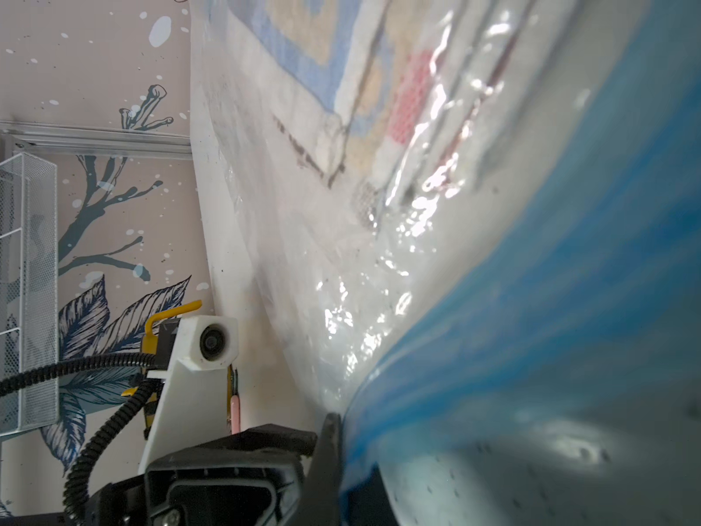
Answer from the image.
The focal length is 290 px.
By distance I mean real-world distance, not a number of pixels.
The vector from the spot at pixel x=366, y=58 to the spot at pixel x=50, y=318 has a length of 71.5 centimetres.
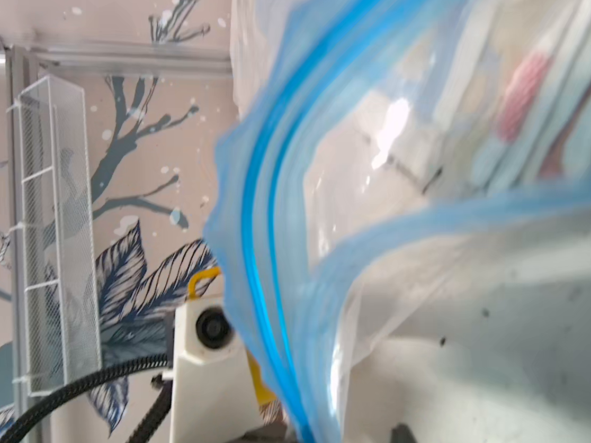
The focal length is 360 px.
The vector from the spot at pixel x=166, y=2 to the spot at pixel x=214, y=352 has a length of 65.7 centimetres.
